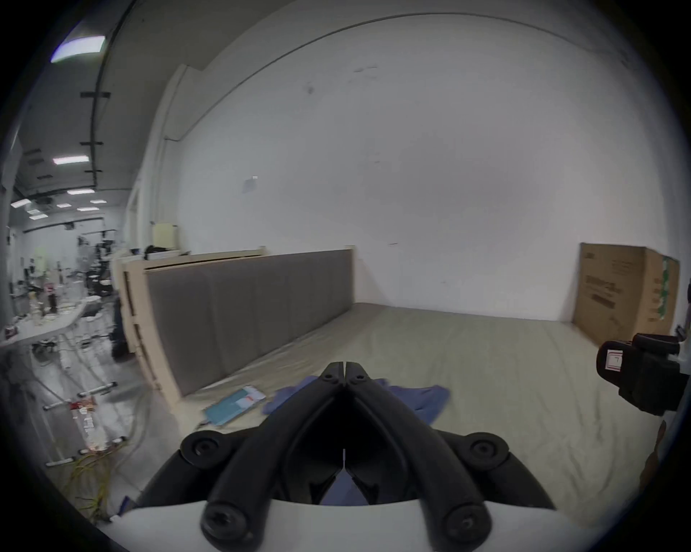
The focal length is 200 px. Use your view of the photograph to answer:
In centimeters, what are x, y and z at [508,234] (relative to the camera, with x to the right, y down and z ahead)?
(92.0, -24.1, 90.2)

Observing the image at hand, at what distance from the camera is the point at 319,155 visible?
137.0 cm

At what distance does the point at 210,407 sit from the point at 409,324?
882mm

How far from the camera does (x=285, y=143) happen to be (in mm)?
1494

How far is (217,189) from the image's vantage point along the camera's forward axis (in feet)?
6.67

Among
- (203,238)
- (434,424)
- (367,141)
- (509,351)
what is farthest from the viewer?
(203,238)

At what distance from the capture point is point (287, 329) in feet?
2.53

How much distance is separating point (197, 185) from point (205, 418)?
318.9 cm

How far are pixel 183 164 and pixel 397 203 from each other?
3.88 m

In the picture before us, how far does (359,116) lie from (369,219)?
0.80m

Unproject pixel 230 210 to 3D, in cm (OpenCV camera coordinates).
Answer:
(-127.0, -72.9, 194.5)

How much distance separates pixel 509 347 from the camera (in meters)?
0.62

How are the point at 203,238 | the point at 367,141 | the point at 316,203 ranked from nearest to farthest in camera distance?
the point at 367,141 → the point at 316,203 → the point at 203,238

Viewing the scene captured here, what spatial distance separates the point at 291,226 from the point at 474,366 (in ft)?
4.97

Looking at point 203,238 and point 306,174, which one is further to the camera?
point 203,238

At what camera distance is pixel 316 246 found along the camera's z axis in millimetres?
1495

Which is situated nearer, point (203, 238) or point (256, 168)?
point (256, 168)

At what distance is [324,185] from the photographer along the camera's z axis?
54.72 inches

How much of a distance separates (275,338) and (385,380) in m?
0.42

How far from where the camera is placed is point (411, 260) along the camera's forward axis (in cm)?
120.3

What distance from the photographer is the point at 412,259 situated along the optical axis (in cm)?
119.8

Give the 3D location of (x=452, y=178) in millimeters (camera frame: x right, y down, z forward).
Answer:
(625, -577, 1006)

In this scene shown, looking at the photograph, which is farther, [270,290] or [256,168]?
[256,168]
